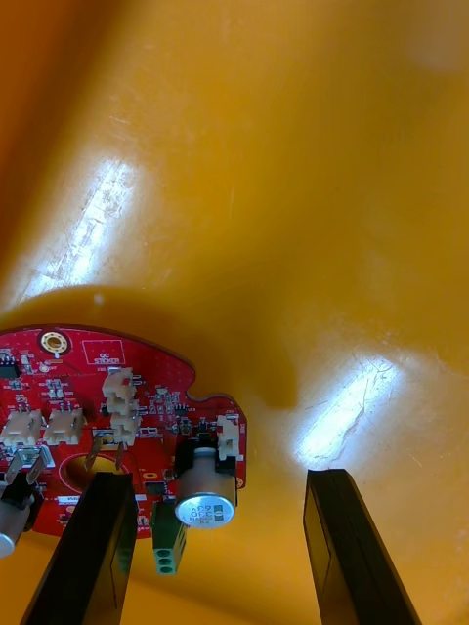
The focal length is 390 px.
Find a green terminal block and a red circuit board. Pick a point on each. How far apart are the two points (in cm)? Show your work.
Green terminal block: pixel (168, 537), depth ≈ 11.6 cm
Red circuit board: pixel (161, 385), depth ≈ 9.9 cm
Difference in the image plane ≈ 5.0 cm
Depth difference = 11.6 - 9.9 = 1.7 cm
Distance = √(difference in the image plane² + depth difference²) = √(5.0² + 1.7²) = 5.3 cm
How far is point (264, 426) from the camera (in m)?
0.122
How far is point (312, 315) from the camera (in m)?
0.108
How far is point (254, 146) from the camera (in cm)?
9.2
